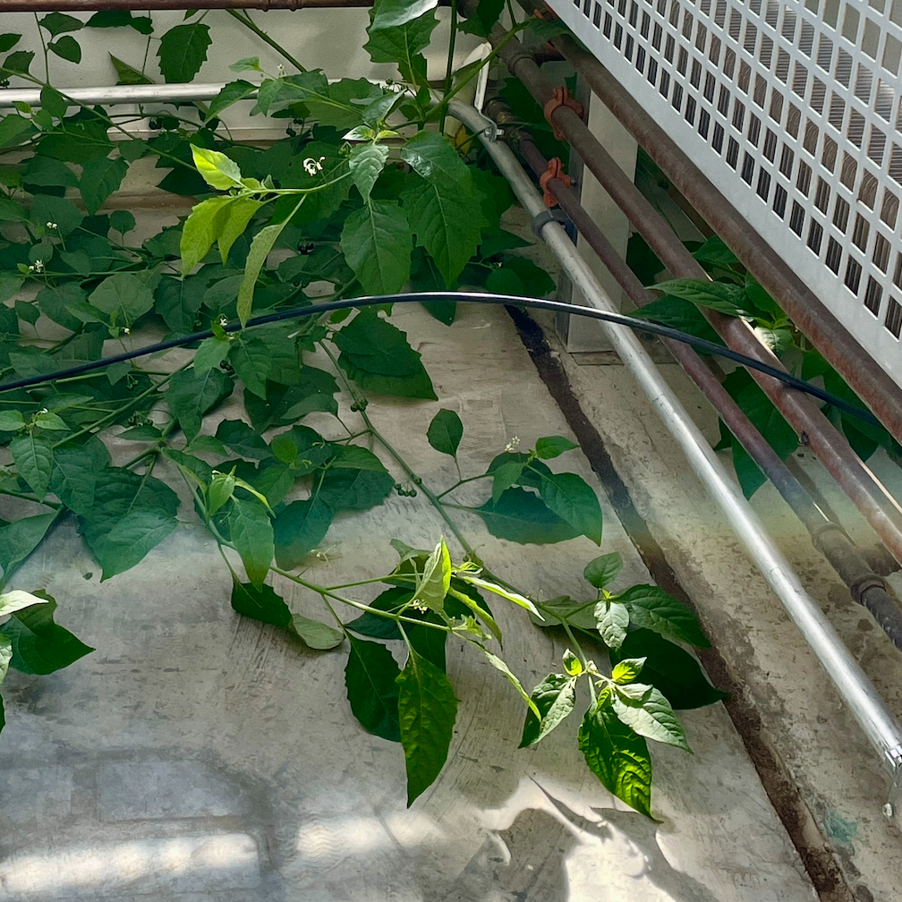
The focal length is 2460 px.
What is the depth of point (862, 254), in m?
1.781
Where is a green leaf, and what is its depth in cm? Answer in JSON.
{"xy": [424, 719], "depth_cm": 204.6}
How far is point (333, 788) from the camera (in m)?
2.085
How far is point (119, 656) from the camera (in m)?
2.240
